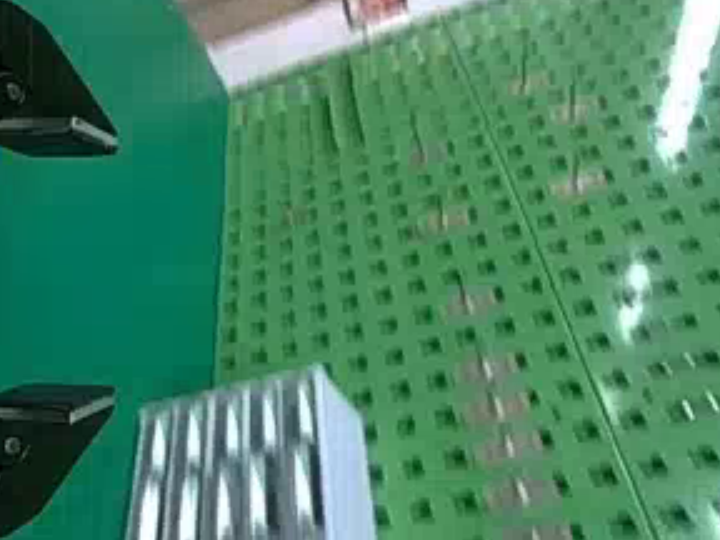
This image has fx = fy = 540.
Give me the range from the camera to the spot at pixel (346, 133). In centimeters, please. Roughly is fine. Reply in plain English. It's about 102 cm away.
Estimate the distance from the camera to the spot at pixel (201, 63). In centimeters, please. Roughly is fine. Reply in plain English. I'd say 110 cm.
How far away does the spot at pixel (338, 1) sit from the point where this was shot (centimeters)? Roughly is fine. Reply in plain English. About 161 cm from the camera.
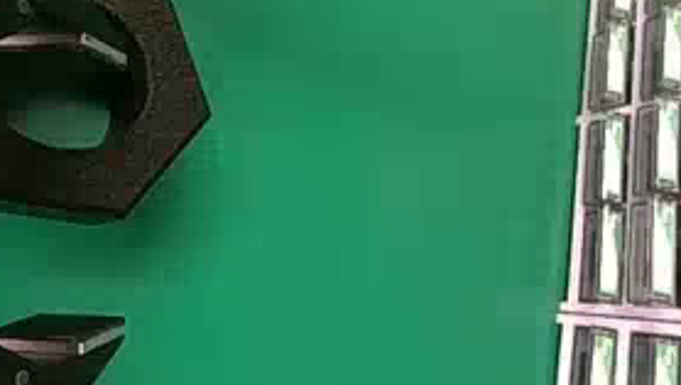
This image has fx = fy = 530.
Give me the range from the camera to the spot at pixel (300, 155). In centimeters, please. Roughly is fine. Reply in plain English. It's about 28 cm away.
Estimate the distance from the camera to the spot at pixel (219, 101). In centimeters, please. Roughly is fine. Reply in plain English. I'd say 25 cm.
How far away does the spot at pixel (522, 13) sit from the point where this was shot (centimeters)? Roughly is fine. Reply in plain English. About 42 cm from the camera.
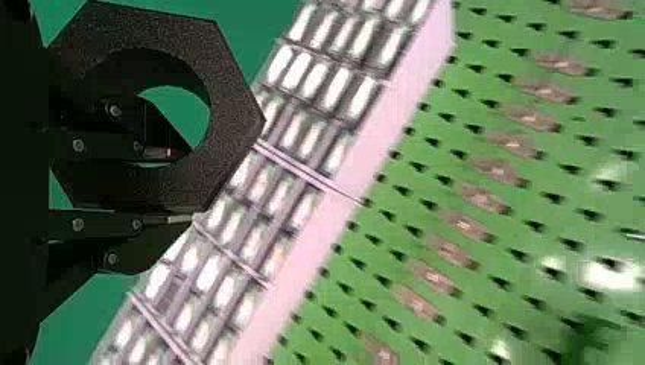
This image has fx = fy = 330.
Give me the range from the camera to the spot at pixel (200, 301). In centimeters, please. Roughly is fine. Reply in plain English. It's about 50 cm away.
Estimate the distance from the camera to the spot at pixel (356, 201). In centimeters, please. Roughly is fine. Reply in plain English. I'd say 58 cm.
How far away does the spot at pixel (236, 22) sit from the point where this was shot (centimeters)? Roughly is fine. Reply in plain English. About 47 cm from the camera.
